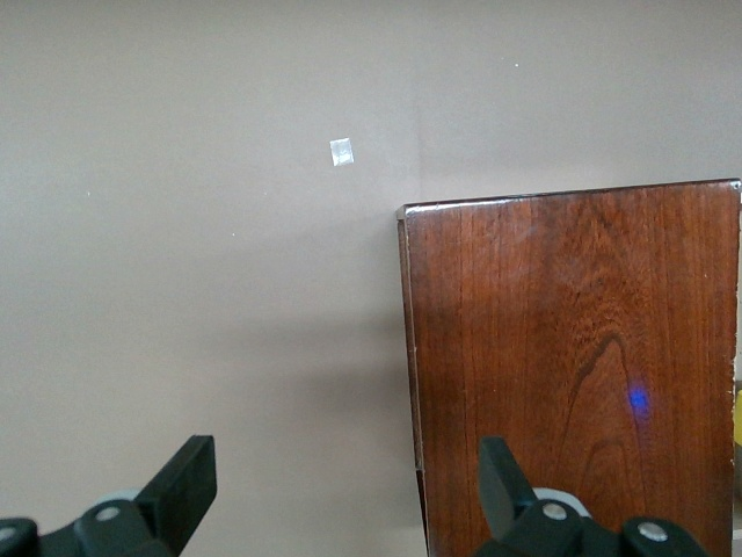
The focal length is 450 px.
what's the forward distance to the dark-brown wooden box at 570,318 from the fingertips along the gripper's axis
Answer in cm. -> 18.7
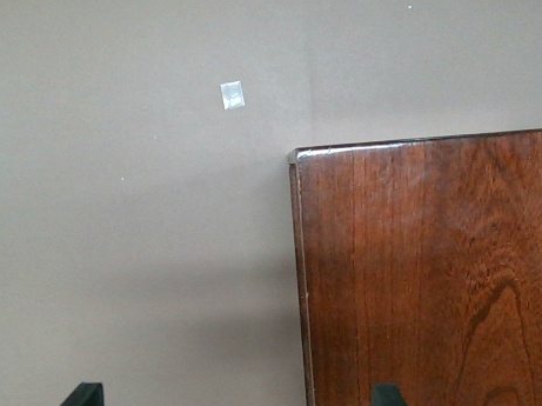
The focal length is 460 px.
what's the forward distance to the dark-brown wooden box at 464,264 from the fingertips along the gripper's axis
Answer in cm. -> 18.7
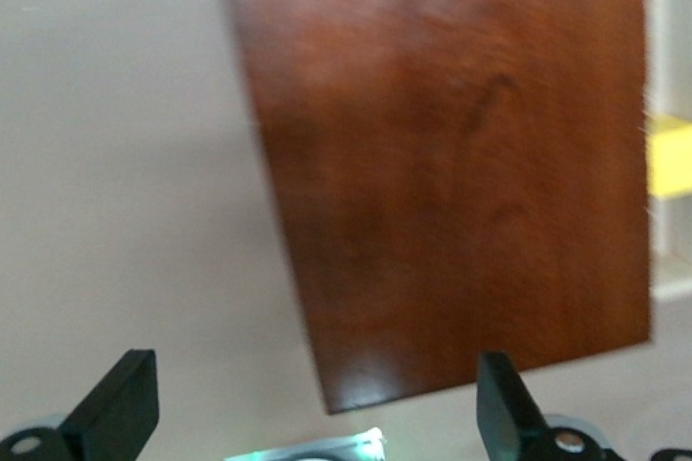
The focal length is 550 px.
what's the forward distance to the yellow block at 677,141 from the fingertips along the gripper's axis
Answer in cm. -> 25.9
